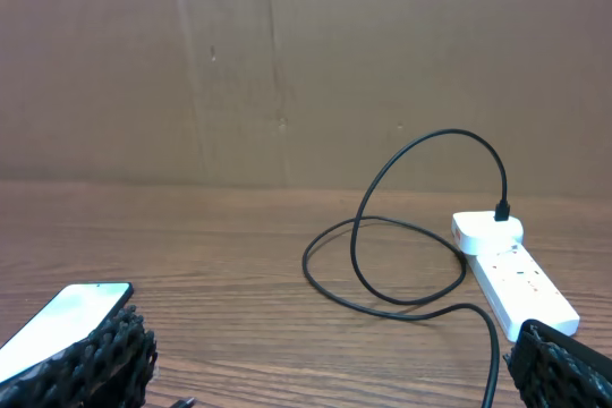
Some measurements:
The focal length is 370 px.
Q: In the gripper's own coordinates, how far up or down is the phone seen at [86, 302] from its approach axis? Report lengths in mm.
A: It's 174 millimeters down.
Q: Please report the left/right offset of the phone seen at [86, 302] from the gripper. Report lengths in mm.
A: Around 258 millimeters to the left.
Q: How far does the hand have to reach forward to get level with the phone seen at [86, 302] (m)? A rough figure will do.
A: The phone seen at [86, 302] is 0.22 meters ahead.
